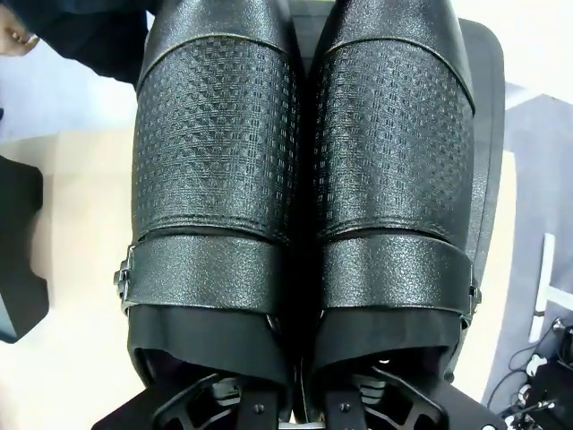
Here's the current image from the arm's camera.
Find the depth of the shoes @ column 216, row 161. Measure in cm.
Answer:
10.2 cm
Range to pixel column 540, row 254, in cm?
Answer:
110.3 cm
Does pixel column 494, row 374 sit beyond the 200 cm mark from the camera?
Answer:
no
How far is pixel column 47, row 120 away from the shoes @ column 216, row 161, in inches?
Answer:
56.0 in
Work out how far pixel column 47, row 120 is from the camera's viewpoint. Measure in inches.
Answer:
41.2 in
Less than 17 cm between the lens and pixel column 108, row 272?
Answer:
no
